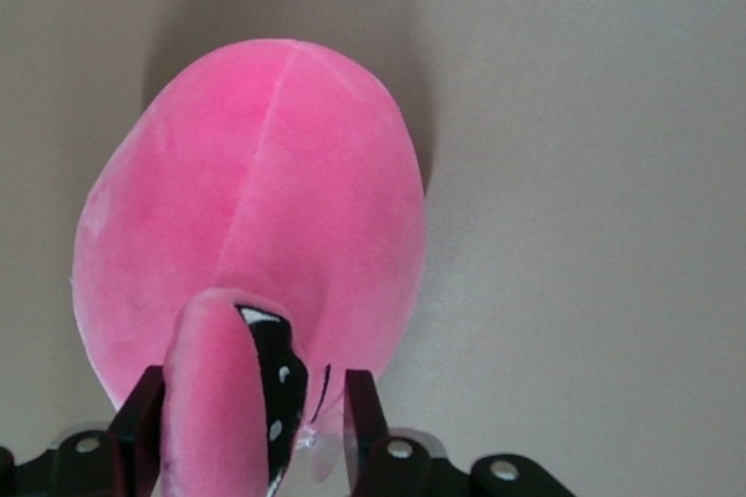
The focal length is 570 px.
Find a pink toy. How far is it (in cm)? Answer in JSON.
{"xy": [250, 237], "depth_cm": 16.4}
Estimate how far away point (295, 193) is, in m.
0.171
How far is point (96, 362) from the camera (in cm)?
19.0
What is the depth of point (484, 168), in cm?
25.9
